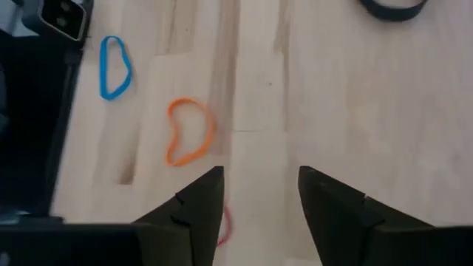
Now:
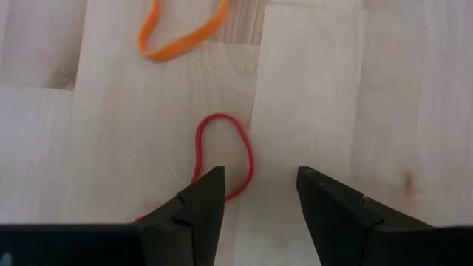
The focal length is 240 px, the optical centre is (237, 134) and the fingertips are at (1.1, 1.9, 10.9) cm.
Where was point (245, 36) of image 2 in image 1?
[222, 150]
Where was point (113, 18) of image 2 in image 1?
[153, 144]
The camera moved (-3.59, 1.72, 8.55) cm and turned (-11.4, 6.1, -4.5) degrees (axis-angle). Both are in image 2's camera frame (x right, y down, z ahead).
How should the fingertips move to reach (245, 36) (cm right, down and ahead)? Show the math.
Same point in image 1: (222, 150)
Lens distortion: small
Without the rotation = (222, 150) rotated by (11.4, -6.1, 4.5) degrees = (196, 100)
Shift in y = 100 - 36 = 64 px
Pixels from centre = 100 - 134 = -34 px
Depth = (focal length · move down - pixels from centre · move ahead) / shift = (240 · 1.72 - (-34) · 8.55) / 64 = (412.8 - (-290.7)) / 64 = 703.5 / 64 = 11.0 cm
Right of the camera = (x - centre x) · depth / focal length = (245 - 237) · 11.0 / 240 = 0.4 cm
Down from the camera = (y - centre y) · depth / focal length = (36 - 134) · 11.0 / 240 = -4.5 cm
Offset = (right, down, depth) - fingertips = (0.4, -4.5, 11.0) - (1.1, 1.9, 10.9) = (-0.7, -6.4, 0.1) cm
Would the fingertips close on that exact spot? no
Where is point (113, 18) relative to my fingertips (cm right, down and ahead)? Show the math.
Same point in image 1: (153, 144)
Lens distortion: small
Without the rotation = (153, 144) rotated by (11.4, -6.1, 4.5) degrees = (123, 87)
Shift in y = 87 - 18 = 69 px
Pixels from centre = 87 - 134 = -47 px
Depth = (focal length · move down - pixels from centre · move ahead) / shift = (240 · 1.72 - (-47) · 8.55) / 69 = (412.8 - (-401.85)) / 69 = 814.65 / 69 = 11.8 cm
Right of the camera = (x - centre x) · depth / focal length = (113 - 237) · 11.8 / 240 = -6.1 cm
Down from the camera = (y - centre y) · depth / focal length = (18 - 134) · 11.8 / 240 = -5.7 cm
Offset = (right, down, depth) - fingertips = (-6.1, -5.7, 11.8) - (1.1, 1.9, 10.9) = (-7.2, -7.6, 0.9) cm
Would the fingertips close on that exact spot? no
